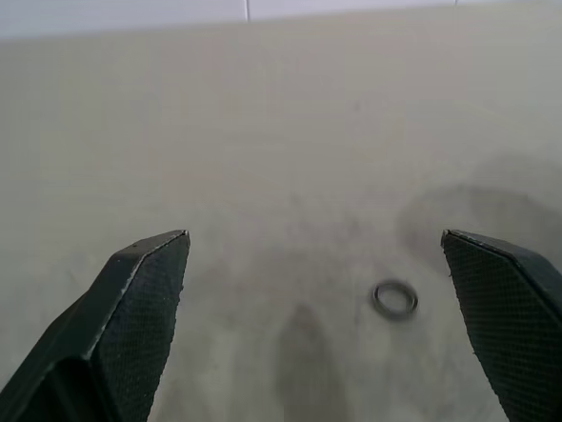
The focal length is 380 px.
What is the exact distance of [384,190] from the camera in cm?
22.3

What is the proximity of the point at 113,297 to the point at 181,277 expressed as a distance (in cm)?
3.5

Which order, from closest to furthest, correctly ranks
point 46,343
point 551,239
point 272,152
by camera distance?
1. point 46,343
2. point 551,239
3. point 272,152

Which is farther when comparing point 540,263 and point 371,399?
point 371,399

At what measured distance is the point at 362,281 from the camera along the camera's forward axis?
0.555 feet

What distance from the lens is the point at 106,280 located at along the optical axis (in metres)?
0.070

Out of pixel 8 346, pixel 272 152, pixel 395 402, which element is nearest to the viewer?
pixel 395 402

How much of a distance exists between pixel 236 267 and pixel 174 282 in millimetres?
85

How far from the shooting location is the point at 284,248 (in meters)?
0.186

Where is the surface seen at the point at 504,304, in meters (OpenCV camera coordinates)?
(0.046, 0.019, 0.075)

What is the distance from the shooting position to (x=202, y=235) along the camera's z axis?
0.194 metres

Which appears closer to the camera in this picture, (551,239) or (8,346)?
(8,346)

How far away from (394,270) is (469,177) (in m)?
0.099

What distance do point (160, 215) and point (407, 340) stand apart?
0.141 metres

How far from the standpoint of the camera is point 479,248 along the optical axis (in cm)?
8.5

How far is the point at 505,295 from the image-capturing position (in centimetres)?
7.5

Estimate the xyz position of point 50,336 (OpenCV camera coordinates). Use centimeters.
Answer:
(-3.8, 2.1, 6.0)

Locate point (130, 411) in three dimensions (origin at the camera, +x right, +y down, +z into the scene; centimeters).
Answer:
(-2.7, 3.6, 6.7)

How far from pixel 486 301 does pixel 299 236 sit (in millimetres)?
116

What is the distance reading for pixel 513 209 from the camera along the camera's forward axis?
0.682ft

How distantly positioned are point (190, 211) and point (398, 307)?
0.120 meters

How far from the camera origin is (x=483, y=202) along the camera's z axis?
0.212 metres

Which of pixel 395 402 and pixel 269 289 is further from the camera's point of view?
pixel 269 289
